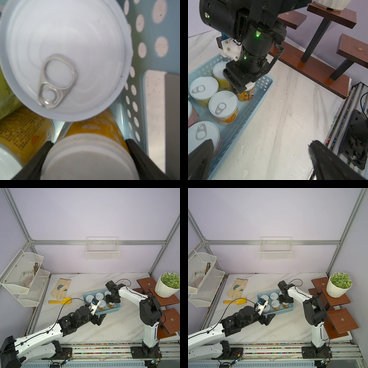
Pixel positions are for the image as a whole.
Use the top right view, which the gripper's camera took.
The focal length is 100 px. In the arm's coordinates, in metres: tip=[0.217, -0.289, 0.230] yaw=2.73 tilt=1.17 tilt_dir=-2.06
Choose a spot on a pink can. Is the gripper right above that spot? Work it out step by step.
Pink can: pixel (199, 137)
Going straight down, the gripper lands at: (249, 166)
Gap right in the picture ≈ -0.117 m
Gap up in the picture ≈ 0.043 m
Picture right, in the arm's axes = (cos(yaw), sin(yaw)) = (cos(2.73), sin(2.73)) = (-0.916, 0.400)
Picture up, in the arm's axes = (-sin(yaw), cos(yaw)) = (-0.400, -0.916)
Move = gap right · picture right + gap up · picture up = -0.117 · (-0.916, 0.400) + 0.043 · (-0.400, -0.916) = (0.090, -0.086) m
New position = tip + move = (0.217, -0.289) + (0.090, -0.086) = (0.307, -0.375) m
Length of the move = √(0.090² + (-0.086)²) = 0.124 m
Lined up (within 0.02 m)? 0.124 ≥ 0.02, so no
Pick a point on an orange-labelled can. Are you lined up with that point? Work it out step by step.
Orange-labelled can: pixel (247, 94)
Going straight down, the gripper lands at: (249, 166)
Gap right in the picture ≈ -0.025 m
Gap up in the picture ≈ 0.167 m
Picture right, in the arm's axes = (cos(yaw), sin(yaw)) = (cos(2.73), sin(2.73)) = (-0.916, 0.400)
Picture up, in the arm's axes = (-sin(yaw), cos(yaw)) = (-0.400, -0.916)
Move = gap right · picture right + gap up · picture up = -0.025 · (-0.916, 0.400) + 0.167 · (-0.400, -0.916) = (-0.044, -0.163) m
New position = tip + move = (0.217, -0.289) + (-0.044, -0.163) = (0.173, -0.452) m
Length of the move = √((-0.044)² + (-0.163)²) = 0.169 m
Lined up (within 0.02 m)? 0.169 ≥ 0.02, so no
